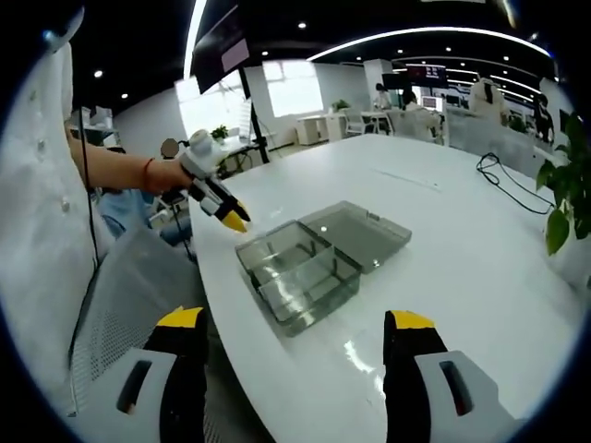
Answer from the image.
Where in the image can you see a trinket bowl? trinket bowl not found
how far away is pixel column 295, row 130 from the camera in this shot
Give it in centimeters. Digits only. 496.1
